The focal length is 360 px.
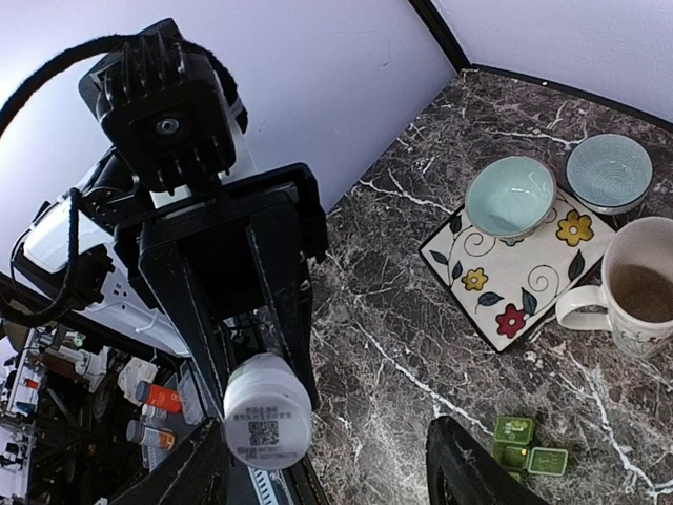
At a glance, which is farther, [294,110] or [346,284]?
[294,110]

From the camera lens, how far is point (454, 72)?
73.1 centimetres

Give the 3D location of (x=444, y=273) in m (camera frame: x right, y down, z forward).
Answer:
(0.160, 0.027, 0.472)

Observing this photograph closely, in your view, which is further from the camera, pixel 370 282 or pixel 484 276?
pixel 370 282

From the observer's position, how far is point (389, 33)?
0.639m

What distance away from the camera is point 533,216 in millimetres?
393

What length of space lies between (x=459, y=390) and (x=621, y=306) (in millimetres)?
213

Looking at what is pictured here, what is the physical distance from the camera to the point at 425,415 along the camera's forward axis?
40.4 cm

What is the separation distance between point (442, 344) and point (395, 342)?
0.072 meters

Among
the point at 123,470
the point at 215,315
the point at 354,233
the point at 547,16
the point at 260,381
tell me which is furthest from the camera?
the point at 123,470

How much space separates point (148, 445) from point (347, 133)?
81.9 centimetres

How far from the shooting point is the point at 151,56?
0.081 meters

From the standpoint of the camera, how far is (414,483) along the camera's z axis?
36.3 centimetres

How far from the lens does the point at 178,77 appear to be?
80mm

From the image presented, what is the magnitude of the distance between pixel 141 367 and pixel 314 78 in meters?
0.852

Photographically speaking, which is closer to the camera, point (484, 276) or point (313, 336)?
point (484, 276)

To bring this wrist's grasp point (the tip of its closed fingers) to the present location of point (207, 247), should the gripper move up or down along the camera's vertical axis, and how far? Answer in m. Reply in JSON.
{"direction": "up", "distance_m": 0.054}

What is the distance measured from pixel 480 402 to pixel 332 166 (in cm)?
54.4

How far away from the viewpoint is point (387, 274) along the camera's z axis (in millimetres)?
559

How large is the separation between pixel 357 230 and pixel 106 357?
1.199m

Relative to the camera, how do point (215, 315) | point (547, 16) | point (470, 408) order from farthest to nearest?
1. point (547, 16)
2. point (470, 408)
3. point (215, 315)

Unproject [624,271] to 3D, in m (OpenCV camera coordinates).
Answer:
(0.271, 0.017, 0.250)

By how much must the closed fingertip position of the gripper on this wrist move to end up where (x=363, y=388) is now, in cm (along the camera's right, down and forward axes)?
(5.2, 14.0, 39.1)

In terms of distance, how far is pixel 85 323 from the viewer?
2.284 feet

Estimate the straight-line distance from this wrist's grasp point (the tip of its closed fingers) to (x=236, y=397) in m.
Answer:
0.029

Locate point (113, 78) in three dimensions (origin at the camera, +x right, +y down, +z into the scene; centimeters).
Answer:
(-5.8, -4.7, 7.8)

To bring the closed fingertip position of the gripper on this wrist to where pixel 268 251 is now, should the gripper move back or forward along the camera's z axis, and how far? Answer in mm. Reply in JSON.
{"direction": "forward", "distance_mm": 47}
